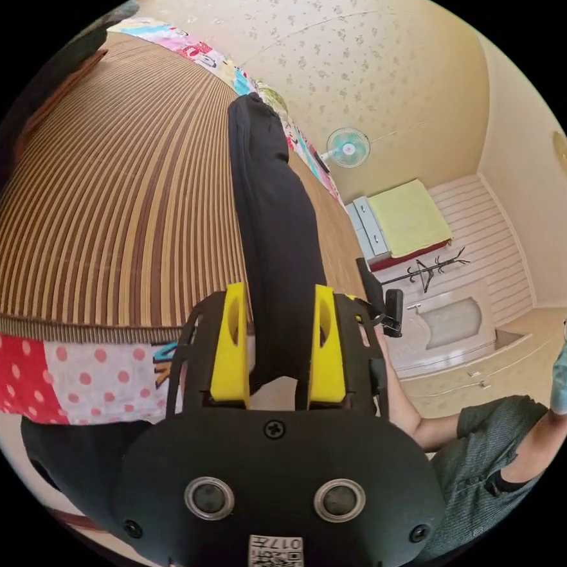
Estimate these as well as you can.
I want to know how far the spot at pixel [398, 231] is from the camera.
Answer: about 2.15 metres
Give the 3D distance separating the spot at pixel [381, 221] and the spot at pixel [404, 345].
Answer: about 1.86 metres
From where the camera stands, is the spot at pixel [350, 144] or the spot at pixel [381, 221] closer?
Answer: the spot at pixel [350, 144]
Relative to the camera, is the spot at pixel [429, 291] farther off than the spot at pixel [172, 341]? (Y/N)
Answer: Y
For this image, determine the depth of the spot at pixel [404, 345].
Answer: about 2.30 metres
